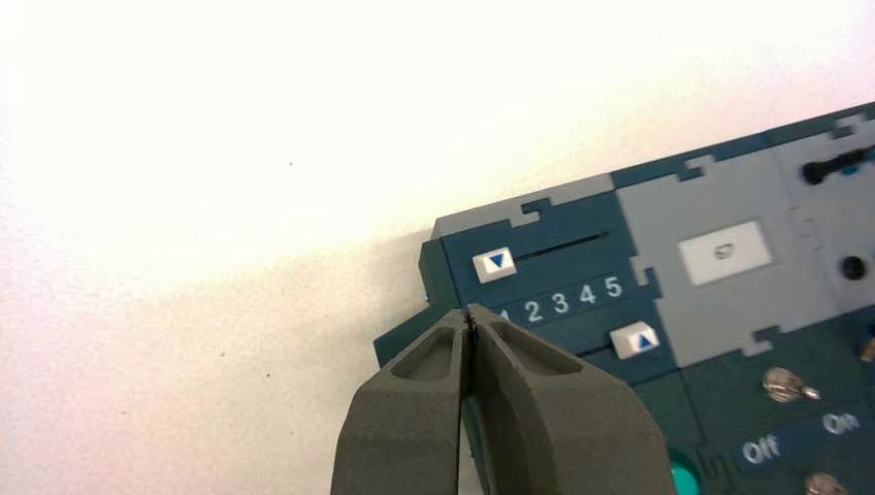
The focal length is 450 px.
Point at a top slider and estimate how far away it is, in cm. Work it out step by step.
Pixel: (494, 263)
Endpoints: (476, 271), (512, 259)
Span in pixels = sqrt((512 - 476)^2 + (271 - 259)^2) = 38 px
True span ≈ 1.9 cm
Distance = focal length * true span / span in pixels = 450 * 1.9 / 38 = 22.5 cm
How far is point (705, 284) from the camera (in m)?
0.24
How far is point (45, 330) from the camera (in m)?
0.29
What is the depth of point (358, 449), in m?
0.07
